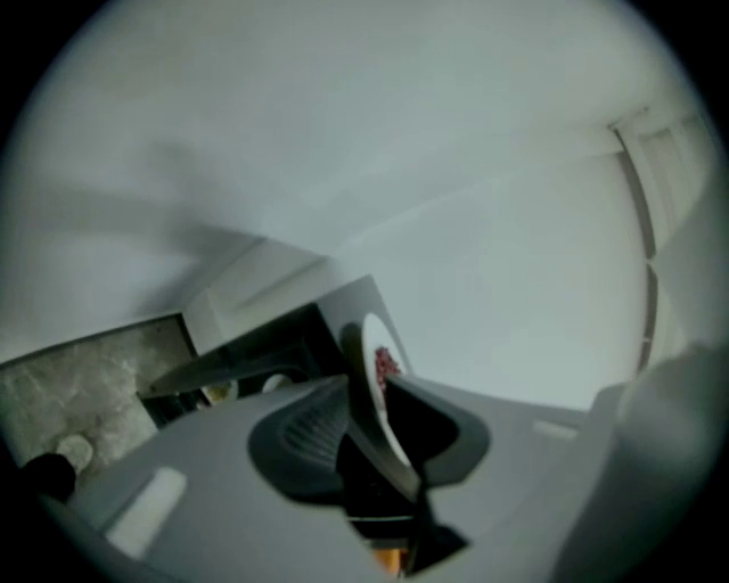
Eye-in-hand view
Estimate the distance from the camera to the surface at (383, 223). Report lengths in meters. 0.462 m.
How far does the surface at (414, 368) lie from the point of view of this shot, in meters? 0.506 m.
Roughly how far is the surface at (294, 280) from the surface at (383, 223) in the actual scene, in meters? 0.317 m.
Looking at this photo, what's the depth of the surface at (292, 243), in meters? 0.492 m.
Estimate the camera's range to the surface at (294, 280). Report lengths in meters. 0.510 m.
